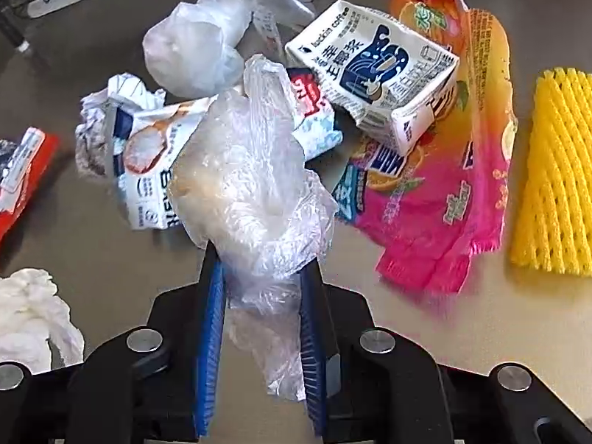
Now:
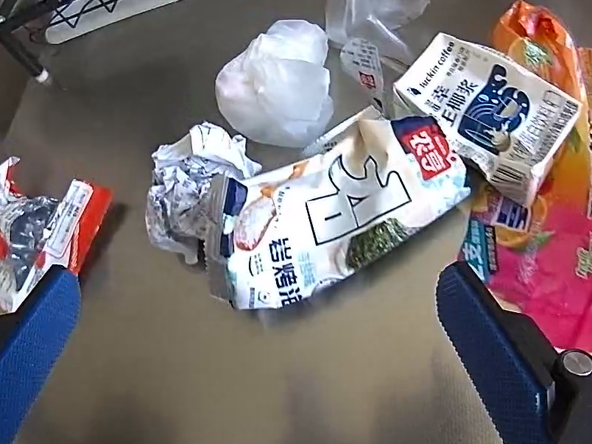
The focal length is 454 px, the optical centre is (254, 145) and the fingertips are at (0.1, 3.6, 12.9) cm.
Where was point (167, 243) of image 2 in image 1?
[90, 175]
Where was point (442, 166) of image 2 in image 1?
[311, 109]
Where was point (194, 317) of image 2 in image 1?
[111, 240]
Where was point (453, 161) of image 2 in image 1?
[322, 106]
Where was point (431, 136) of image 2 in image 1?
[305, 84]
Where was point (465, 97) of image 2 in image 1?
[350, 54]
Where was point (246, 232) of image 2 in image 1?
[136, 157]
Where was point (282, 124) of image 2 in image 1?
[192, 79]
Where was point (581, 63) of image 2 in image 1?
[470, 24]
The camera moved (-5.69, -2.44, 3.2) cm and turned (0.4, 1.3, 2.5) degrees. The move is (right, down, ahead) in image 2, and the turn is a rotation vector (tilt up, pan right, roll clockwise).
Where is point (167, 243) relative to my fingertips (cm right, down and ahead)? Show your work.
Same point in image 1: (90, 175)
Lens distortion: too large to triangulate
Depth by eye ≈ 21.8 cm
Right of the camera ≈ -4.3 cm
Down from the camera ≈ 4.9 cm
Offset = (right, down, depth) - fingertips = (-4.3, 4.9, 21.8) - (0.1, 3.6, 12.9) = (-4.4, 1.3, 8.9) cm
Would closing now pinch that exact spot? no
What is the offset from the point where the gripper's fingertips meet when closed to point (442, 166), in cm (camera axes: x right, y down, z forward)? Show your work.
Same point in image 1: (311, 109)
Lens distortion: too large to triangulate
Depth by eye ≈ 17.8 cm
Right of the camera ≈ 7.8 cm
Down from the camera ≈ 0.9 cm
Offset = (right, down, depth) - fingertips = (7.8, 0.9, 17.8) - (0.1, 3.6, 12.9) = (7.7, -2.7, 4.9) cm
Would closing now pinch that exact spot? no
